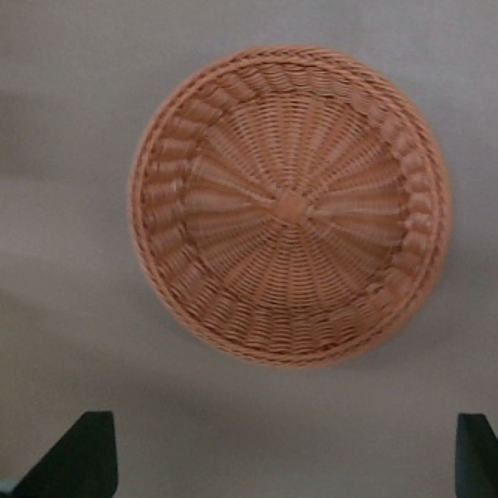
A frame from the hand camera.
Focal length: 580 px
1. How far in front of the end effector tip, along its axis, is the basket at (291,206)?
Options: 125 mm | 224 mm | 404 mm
404 mm
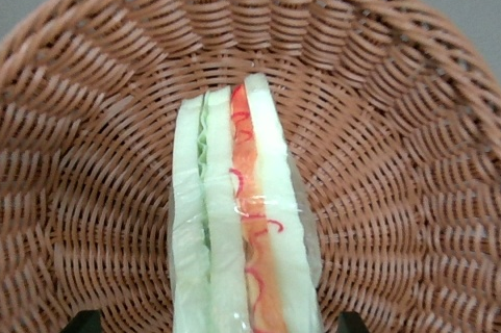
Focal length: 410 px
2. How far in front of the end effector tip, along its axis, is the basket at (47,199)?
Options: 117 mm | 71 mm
71 mm
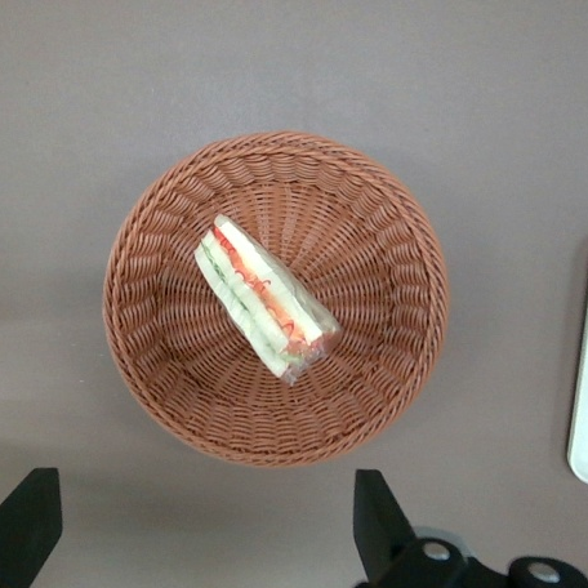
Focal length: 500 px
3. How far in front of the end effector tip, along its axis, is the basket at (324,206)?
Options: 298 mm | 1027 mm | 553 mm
298 mm
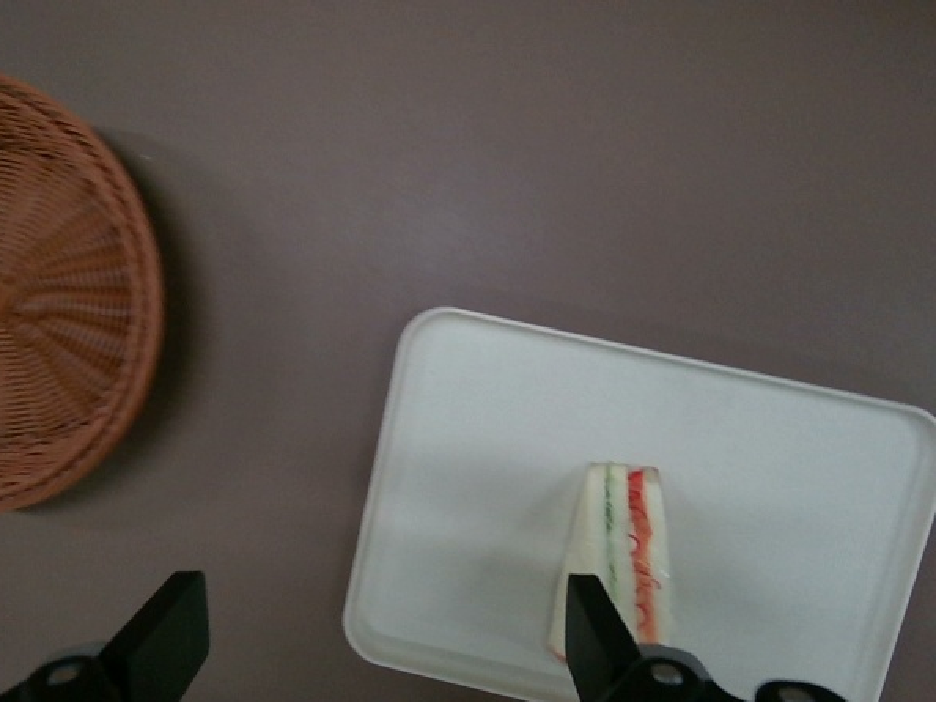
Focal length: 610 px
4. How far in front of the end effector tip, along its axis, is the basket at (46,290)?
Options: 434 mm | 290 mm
290 mm
